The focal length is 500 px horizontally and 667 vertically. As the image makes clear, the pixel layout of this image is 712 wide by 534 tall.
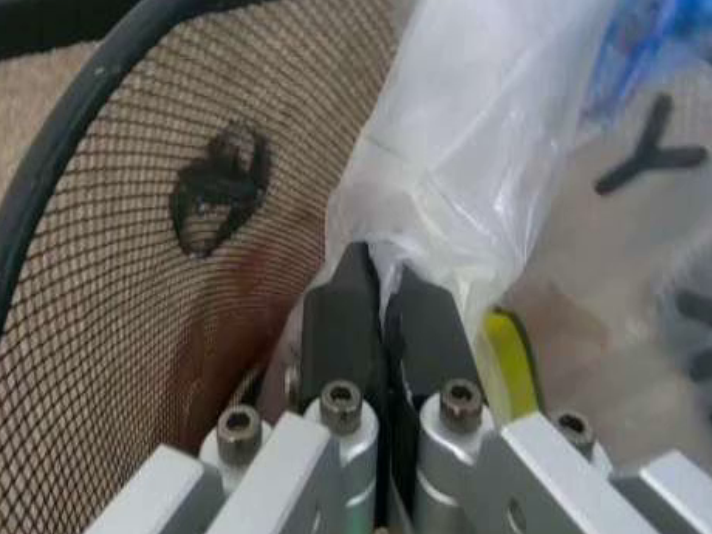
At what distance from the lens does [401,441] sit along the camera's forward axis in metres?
0.097

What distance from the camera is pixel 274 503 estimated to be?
0.222 feet

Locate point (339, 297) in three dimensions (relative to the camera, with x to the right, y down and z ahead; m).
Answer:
(-0.004, 0.005, 0.116)

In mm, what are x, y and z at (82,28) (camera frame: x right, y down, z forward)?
(-227, -149, 404)

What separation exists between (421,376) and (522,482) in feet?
0.086

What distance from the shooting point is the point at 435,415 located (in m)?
0.090

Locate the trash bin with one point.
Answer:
(129, 301)

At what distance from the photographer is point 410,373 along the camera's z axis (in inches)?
3.84

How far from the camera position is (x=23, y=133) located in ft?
1.272

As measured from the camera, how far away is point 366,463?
8.9cm

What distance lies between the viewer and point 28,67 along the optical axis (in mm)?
401

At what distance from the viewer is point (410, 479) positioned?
0.313 feet

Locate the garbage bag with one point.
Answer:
(514,98)

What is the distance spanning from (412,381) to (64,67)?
0.427 meters
